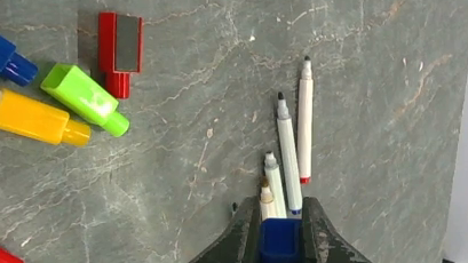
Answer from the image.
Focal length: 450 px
[request] Along the viewing direction, how far away is the green pen at (66, 84), in centimetres? Round it. Return JSON.
[reply] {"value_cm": 16}
[request] What's the depth to the yellow cap at (77, 133), in centimetres? Round it. Return JSON.
[reply] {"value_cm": 17}
[request] what is distance between the green pen at (66, 84) and the yellow cap at (77, 133)
I need it in centimetres. Round it. Return JSON.
[reply] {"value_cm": 2}
[request] Longest visible extent of the green pen at (66, 84), in centimetres? Round it. Return JSON.
[reply] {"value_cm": 4}
